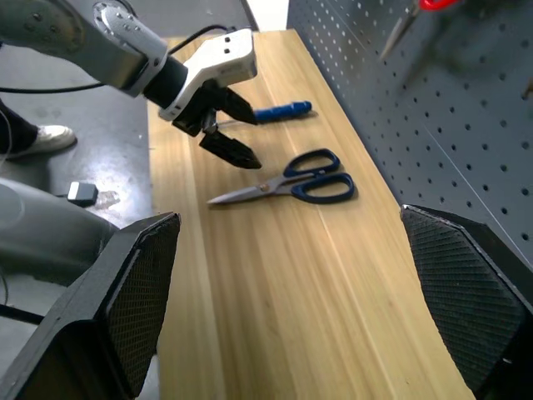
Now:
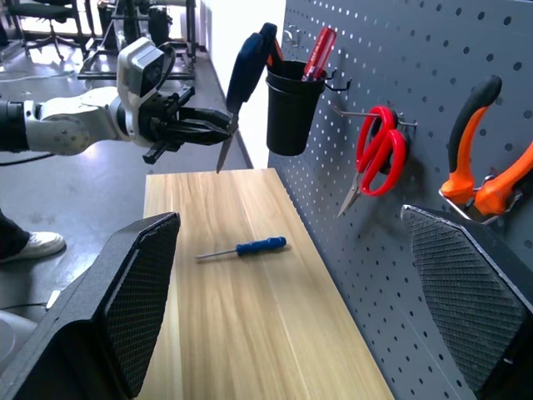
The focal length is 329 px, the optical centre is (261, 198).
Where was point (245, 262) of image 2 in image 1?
[264, 128]
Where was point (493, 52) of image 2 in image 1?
out of view
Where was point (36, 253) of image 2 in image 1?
[48, 147]
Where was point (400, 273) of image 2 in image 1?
[459, 121]
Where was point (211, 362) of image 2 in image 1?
[234, 228]
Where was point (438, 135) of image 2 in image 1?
out of view
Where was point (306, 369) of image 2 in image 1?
[337, 234]
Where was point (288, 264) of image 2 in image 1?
[314, 131]
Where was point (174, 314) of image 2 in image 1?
[190, 183]
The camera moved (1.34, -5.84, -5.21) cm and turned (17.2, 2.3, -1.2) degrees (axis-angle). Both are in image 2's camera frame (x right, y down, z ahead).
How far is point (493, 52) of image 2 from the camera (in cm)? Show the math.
Match in image 1: out of view, so can't triangulate
Estimated depth ≈ 23.5 cm
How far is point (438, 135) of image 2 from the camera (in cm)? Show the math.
Match in image 1: out of view, so can't triangulate
Estimated depth ≈ 28.8 cm
